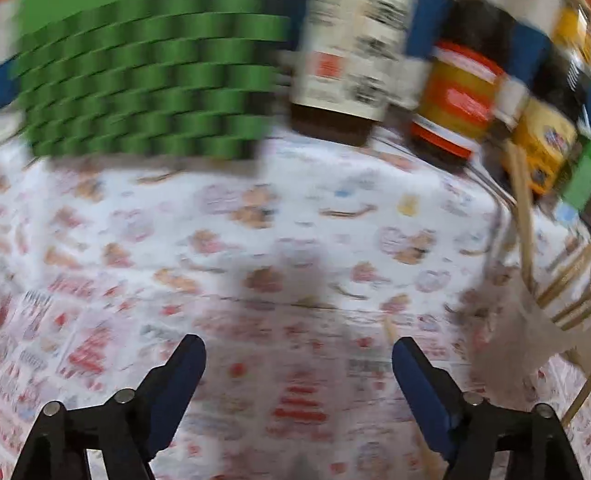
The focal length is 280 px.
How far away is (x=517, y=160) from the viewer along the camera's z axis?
16.1cm

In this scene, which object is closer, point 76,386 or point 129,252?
point 76,386

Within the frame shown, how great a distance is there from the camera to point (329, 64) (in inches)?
6.21

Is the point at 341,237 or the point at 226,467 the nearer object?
the point at 226,467

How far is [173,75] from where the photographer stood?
113 millimetres

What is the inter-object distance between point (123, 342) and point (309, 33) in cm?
26.8

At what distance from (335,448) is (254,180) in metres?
0.193

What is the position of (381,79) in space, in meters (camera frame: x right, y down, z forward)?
(0.057, -0.109, 0.162)

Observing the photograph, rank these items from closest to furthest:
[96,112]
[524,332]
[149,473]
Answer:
1. [149,473]
2. [96,112]
3. [524,332]

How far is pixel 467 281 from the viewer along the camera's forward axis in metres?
0.247

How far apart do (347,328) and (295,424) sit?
10.5cm

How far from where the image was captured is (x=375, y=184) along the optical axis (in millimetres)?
182

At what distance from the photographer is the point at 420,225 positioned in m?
0.203

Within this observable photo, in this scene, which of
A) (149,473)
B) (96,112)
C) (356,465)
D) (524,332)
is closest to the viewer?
(149,473)

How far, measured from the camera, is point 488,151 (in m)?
0.260

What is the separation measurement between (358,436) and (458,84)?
0.271m

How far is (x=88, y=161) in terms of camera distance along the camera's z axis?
0.157 m

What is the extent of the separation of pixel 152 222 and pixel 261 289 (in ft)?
0.364

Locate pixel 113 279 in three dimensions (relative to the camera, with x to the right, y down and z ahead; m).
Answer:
(-0.178, 0.035, 0.233)

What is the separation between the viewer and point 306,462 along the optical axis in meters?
0.146

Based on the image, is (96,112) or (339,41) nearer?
(96,112)

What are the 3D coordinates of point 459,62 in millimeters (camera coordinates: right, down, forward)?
(119, -134, 152)

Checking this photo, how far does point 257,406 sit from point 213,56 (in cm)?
21.7
